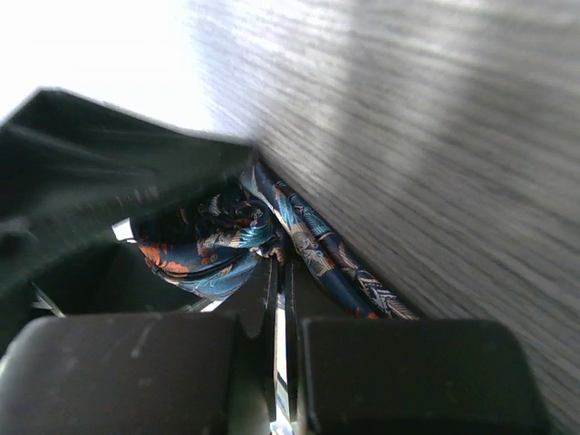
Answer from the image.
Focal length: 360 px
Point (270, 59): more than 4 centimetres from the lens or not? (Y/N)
Y
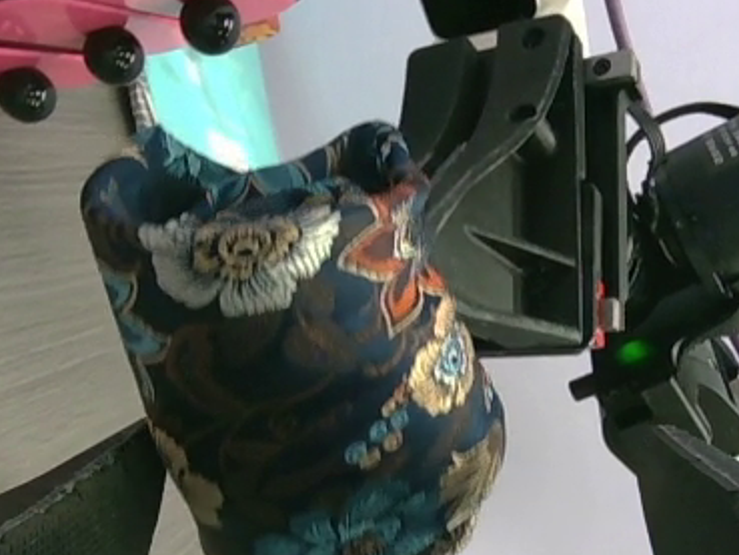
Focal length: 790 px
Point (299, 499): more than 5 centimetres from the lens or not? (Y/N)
Y
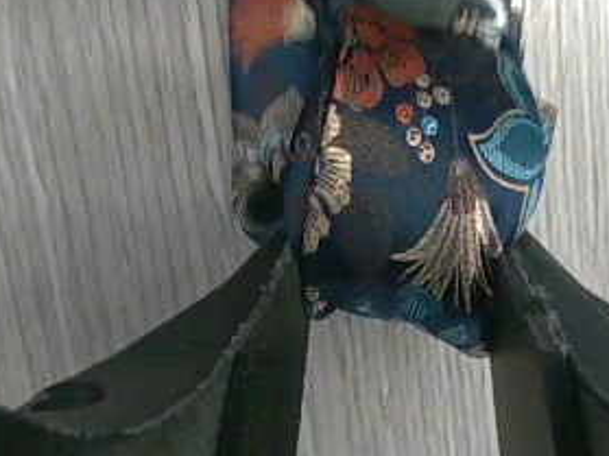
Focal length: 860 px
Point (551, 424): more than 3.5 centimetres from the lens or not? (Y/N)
Y
